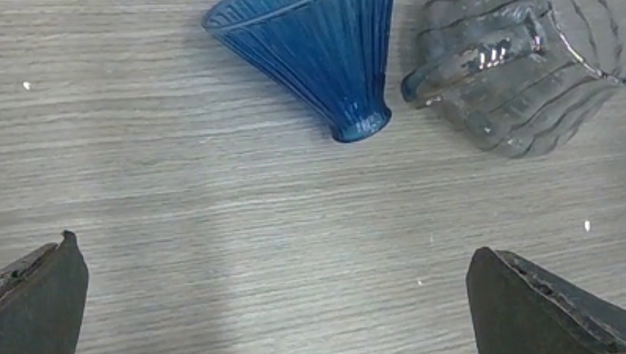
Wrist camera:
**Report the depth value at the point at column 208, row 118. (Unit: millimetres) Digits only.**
325

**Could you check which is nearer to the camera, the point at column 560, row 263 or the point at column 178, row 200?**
point at column 178, row 200

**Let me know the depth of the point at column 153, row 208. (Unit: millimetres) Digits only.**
308

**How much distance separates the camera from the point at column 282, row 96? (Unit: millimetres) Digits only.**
340

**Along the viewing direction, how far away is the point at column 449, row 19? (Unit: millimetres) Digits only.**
338

